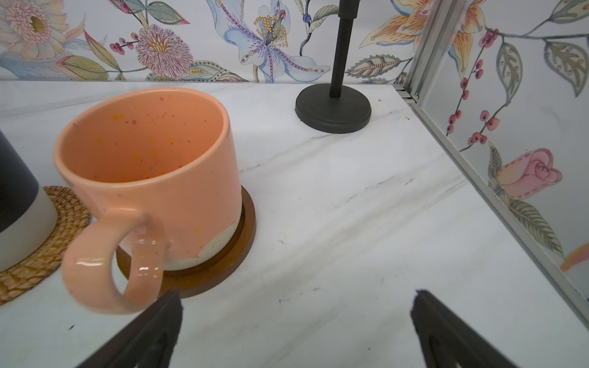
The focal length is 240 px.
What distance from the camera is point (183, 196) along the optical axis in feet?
0.396

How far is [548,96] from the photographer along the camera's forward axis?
25.5 cm

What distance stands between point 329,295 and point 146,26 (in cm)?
45.5

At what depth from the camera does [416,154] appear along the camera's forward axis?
0.969ft

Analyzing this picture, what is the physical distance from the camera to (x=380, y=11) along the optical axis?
1.266 feet

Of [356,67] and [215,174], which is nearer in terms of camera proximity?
[215,174]

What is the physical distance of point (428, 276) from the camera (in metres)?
0.192

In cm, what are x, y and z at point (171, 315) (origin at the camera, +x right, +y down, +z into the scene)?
(-4.7, 4.7, 9.2)

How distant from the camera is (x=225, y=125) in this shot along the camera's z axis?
0.137 m

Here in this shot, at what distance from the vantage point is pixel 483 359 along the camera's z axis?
2.52 inches

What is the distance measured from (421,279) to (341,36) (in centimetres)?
26.1

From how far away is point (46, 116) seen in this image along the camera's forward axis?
1.015 ft

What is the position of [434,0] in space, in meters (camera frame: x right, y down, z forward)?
(0.233, -0.286, 0.378)

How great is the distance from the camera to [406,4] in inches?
15.02

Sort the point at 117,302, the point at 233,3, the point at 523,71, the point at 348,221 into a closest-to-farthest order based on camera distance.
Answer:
1. the point at 117,302
2. the point at 348,221
3. the point at 523,71
4. the point at 233,3

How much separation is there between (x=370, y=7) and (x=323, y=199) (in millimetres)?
336

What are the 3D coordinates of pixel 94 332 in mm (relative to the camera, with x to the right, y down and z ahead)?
(-129, 89, 158)

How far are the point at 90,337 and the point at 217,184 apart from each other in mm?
127

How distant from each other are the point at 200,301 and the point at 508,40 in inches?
17.37

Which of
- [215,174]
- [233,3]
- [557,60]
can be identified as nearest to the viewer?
[215,174]

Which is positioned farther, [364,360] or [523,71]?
[523,71]

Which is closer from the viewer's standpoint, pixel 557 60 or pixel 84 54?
pixel 557 60

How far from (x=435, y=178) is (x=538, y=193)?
12.3 cm
